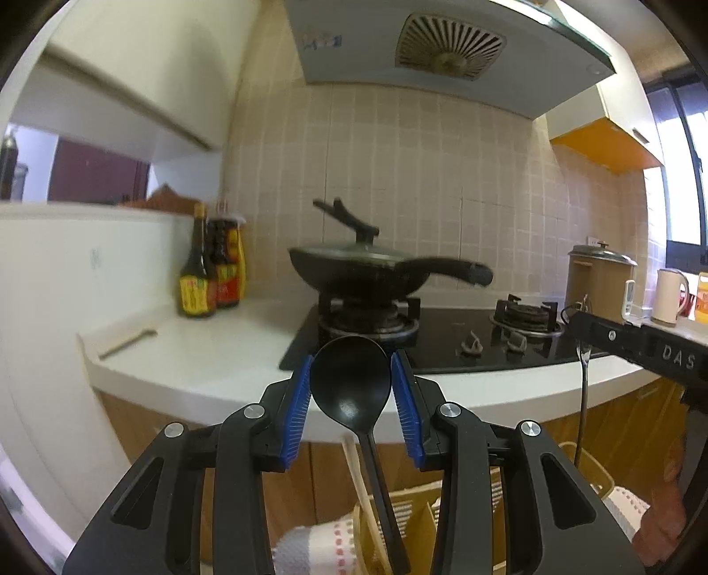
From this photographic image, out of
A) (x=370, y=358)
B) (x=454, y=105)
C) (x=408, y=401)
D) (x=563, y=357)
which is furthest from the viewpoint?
(x=454, y=105)

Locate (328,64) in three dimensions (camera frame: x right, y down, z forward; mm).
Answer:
(-78, -714, 625)

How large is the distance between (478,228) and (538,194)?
321 mm

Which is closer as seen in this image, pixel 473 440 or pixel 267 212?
pixel 473 440

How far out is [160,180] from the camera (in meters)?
0.75

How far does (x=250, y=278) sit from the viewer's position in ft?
2.79

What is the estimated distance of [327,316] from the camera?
1.947 feet

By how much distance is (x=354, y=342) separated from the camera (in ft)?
0.41

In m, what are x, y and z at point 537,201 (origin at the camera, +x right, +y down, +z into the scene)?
(0.696, -0.344, 0.812)

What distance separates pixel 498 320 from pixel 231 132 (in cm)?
101.2

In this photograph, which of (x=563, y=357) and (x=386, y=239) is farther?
(x=386, y=239)

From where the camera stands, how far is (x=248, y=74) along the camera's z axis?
71.1 centimetres

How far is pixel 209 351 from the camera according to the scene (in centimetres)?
40.5

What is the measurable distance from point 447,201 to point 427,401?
0.85 m

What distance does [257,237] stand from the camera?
0.83m

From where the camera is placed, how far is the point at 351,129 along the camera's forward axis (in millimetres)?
769

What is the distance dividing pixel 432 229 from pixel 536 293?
495 mm

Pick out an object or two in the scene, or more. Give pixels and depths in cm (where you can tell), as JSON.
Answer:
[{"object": "black plastic spoon", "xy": [349, 376], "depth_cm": 11.8}, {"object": "pale wooden utensil", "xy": [361, 486], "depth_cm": 12.5}, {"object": "white counter", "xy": [212, 354], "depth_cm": 39.4}, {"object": "lidded wok", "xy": [363, 265], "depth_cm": 43.9}, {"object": "tan slotted utensil basket", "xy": [588, 469]}]
